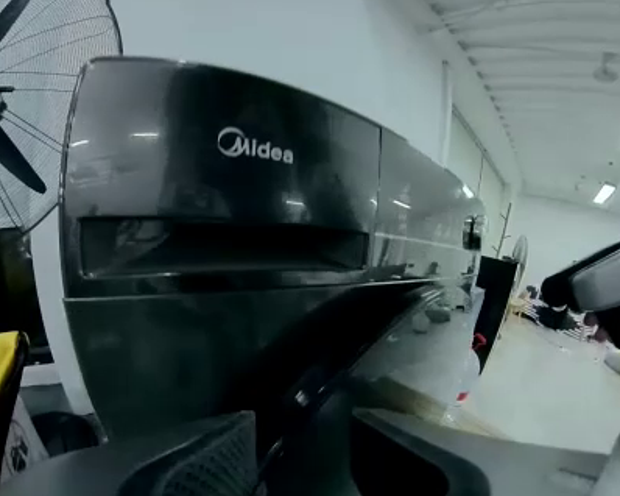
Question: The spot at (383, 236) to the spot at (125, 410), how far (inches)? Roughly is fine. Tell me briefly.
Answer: Going straight from the spot at (383, 236) to the spot at (125, 410) covers 9 inches.

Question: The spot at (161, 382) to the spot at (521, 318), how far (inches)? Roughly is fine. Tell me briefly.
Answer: Going straight from the spot at (161, 382) to the spot at (521, 318) covers 195 inches.

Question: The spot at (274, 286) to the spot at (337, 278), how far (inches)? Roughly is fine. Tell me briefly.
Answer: Going straight from the spot at (274, 286) to the spot at (337, 278) covers 2 inches.

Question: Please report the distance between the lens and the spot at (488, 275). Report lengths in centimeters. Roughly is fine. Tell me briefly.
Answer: The camera is separated from the spot at (488, 275) by 172 centimeters.

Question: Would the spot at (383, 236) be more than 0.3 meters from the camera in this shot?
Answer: nope

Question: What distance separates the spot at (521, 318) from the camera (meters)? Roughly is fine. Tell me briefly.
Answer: Relative to the camera, the spot at (521, 318) sits at a depth of 3.16 meters.

